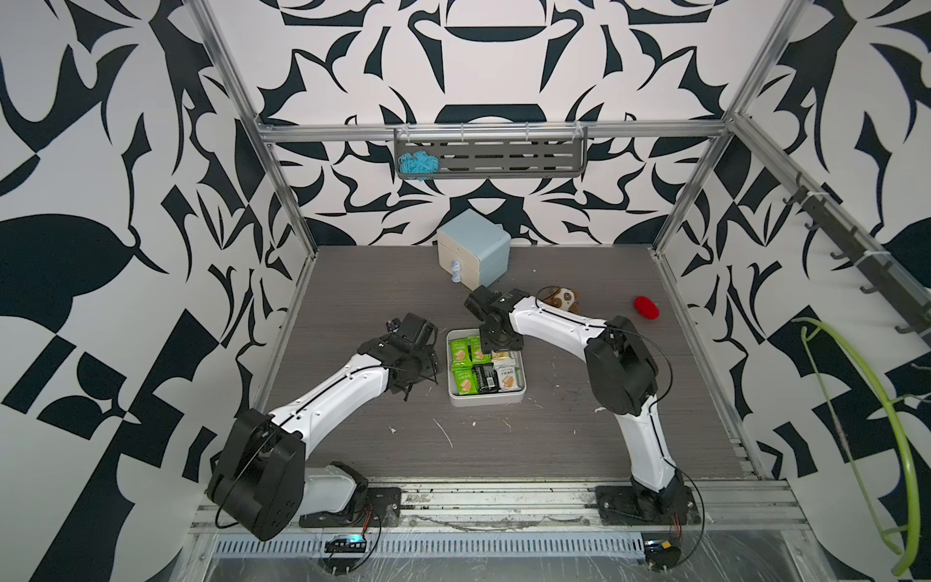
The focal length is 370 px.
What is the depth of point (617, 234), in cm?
123.2
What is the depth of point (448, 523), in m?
0.743
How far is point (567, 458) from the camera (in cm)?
81.9
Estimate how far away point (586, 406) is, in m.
0.891
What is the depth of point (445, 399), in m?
0.890
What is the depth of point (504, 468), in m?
0.805
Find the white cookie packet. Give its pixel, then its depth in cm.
(505, 370), 91.5 cm
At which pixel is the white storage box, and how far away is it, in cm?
(456, 399), 85.7 cm
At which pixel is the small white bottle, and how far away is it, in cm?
(457, 266), 106.2 cm
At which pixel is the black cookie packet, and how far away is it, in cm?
(486, 376), 90.4 cm
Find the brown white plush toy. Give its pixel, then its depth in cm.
(565, 299), 105.0 cm
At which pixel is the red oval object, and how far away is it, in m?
(648, 308), 1.072 m
